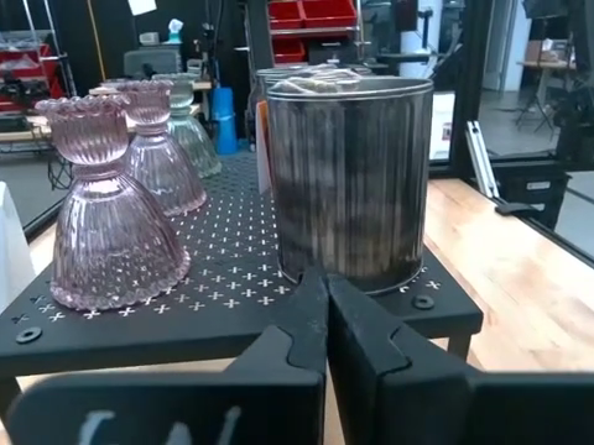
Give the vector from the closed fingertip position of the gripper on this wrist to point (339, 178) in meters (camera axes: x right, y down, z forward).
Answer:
(0.009, -0.038, 0.054)

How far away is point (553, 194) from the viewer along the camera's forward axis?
80.3cm

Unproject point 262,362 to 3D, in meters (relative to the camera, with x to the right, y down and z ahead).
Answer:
(-0.005, 0.021, 0.061)

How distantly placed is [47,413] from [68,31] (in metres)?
4.308

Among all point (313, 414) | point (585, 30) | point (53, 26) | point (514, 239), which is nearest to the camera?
point (313, 414)

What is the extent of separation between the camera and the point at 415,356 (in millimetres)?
63

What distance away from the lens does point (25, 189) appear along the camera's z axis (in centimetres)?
298.2

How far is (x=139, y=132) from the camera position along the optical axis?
28.3 cm

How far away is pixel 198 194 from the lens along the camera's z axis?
0.305 m

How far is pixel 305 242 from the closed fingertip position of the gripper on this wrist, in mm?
74

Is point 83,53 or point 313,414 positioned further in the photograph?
point 83,53

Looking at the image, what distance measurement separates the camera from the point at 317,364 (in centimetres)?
6.1

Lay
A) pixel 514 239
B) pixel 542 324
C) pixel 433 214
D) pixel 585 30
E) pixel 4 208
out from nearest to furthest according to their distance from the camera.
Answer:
pixel 4 208 < pixel 542 324 < pixel 514 239 < pixel 433 214 < pixel 585 30

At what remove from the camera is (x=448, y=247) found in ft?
1.703

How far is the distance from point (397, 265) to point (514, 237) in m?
0.428

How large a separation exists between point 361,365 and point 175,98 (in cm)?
34.2

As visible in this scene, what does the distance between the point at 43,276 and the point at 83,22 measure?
407.9 centimetres

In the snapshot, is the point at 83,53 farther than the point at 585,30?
Yes

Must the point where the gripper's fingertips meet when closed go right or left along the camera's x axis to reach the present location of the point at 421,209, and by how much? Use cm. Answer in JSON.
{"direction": "right", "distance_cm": 4.9}

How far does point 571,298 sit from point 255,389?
47.2cm

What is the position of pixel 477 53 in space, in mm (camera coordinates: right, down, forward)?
(312, -292, 696)

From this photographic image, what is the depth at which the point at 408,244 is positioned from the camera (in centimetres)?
18.5

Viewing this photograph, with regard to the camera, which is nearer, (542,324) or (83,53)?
(542,324)

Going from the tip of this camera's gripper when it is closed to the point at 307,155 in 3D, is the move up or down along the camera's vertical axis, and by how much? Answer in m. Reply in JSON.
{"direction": "up", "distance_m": 0.048}

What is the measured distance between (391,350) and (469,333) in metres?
0.125

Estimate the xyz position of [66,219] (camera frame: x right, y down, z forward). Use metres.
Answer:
(-0.108, -0.001, 0.184)

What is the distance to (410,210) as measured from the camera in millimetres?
177
